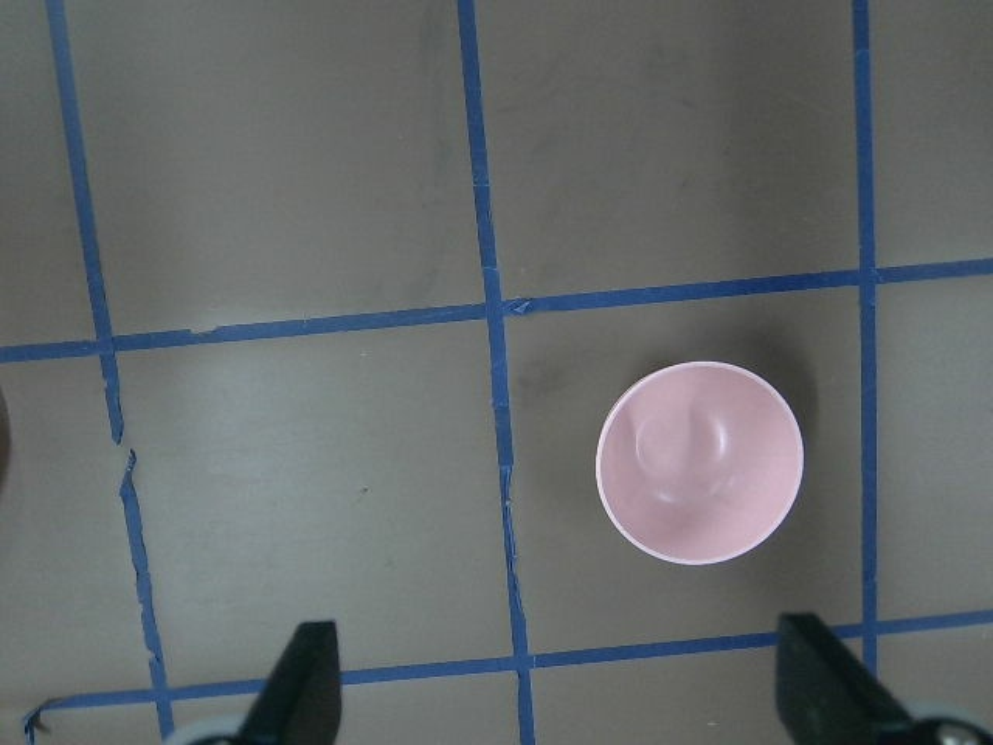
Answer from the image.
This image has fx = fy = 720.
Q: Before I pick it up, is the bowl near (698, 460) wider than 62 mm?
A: yep
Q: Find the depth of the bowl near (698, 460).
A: I'd say 46.8 cm.
